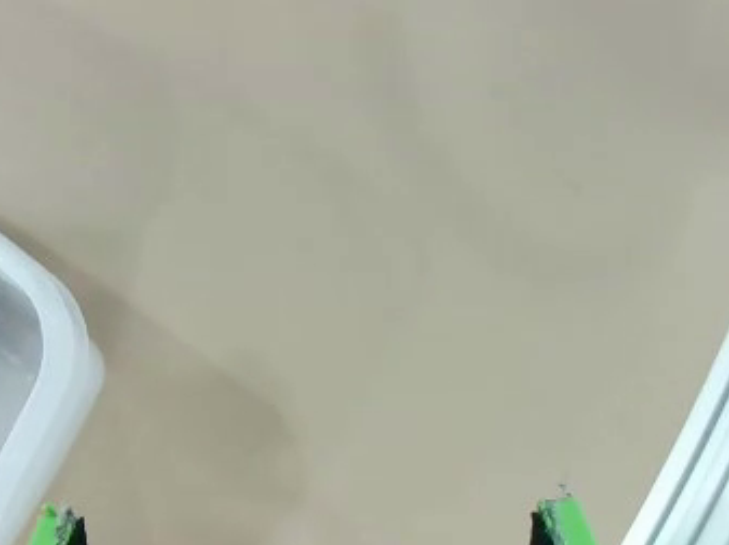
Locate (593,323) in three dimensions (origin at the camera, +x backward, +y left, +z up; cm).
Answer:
(-38.3, -11.5, -2.5)

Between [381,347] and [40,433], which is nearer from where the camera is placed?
[40,433]

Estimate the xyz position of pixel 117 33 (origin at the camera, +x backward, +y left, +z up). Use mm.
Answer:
(-408, 135, 134)

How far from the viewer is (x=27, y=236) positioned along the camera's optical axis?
0.384 metres

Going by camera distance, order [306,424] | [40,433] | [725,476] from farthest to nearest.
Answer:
[725,476]
[306,424]
[40,433]

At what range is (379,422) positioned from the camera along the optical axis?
0.371 metres

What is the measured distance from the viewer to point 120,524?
358mm

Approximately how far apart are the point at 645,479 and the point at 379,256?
17.5cm

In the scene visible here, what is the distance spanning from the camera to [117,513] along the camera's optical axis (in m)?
0.359

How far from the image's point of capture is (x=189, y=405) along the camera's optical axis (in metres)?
0.370

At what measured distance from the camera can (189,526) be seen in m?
0.358

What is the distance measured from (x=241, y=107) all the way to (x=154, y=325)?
0.399 ft

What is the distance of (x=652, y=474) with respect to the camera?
36.9 cm

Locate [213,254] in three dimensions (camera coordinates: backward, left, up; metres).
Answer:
(-0.385, 0.075, 0.009)

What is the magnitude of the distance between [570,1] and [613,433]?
23.7 cm

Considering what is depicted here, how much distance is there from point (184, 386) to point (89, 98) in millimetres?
165

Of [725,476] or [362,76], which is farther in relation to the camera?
[725,476]

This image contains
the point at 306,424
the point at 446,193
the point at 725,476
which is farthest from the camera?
the point at 725,476

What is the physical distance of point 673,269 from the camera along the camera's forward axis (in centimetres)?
39.0

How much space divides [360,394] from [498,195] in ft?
0.400

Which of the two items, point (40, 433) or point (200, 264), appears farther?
point (200, 264)

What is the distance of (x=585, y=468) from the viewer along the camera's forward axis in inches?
14.51

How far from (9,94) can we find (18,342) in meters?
0.141
